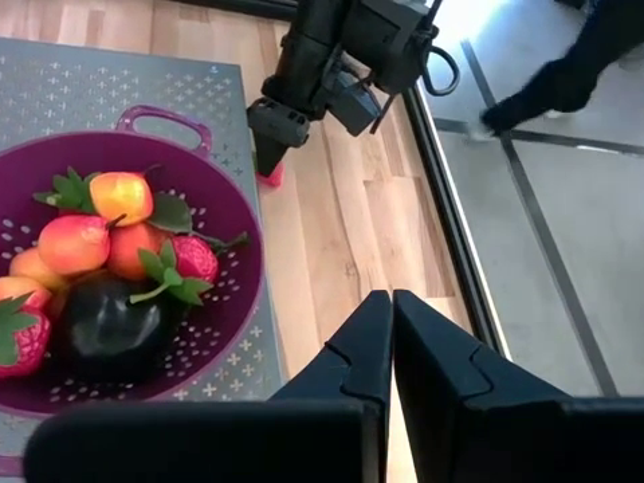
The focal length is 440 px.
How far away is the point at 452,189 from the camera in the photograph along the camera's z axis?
576 mm

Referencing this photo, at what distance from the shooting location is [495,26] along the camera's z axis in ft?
8.76

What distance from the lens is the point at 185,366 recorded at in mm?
224

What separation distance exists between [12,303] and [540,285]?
6.030 ft

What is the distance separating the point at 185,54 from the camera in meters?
0.57

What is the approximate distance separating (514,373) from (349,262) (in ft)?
1.40

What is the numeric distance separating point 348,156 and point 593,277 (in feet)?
5.70

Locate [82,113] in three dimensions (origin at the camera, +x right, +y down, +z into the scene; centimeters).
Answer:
(-17.4, -9.4, 33.2)

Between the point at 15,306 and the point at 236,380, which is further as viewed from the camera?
the point at 236,380

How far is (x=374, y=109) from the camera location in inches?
17.12

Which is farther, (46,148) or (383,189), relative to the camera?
(383,189)

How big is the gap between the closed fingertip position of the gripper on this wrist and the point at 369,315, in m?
0.02

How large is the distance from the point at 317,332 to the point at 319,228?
12.1 cm

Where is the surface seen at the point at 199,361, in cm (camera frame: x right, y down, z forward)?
(-5.9, 5.9, 21.9)

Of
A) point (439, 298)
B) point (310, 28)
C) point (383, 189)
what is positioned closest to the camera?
point (310, 28)

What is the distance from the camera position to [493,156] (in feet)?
6.67

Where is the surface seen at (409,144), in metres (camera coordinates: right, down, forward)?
(0.125, -0.137, 0.609)

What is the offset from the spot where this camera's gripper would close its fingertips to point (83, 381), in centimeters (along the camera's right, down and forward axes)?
(-13.3, 4.9, 11.0)

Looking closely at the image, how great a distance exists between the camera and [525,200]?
1.95m

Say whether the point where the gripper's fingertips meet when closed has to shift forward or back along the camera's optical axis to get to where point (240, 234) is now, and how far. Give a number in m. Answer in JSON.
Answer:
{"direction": "forward", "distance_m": 0.143}

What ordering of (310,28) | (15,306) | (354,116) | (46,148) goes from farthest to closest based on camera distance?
(354,116) > (310,28) > (46,148) > (15,306)

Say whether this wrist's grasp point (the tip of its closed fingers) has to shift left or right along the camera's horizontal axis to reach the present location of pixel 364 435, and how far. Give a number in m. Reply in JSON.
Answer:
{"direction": "left", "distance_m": 0.016}

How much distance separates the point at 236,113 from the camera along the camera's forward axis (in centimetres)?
36.9

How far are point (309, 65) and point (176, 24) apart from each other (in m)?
0.30

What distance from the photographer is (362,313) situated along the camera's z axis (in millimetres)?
91

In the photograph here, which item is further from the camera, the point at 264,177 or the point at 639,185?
the point at 639,185

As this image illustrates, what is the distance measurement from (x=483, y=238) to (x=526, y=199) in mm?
381
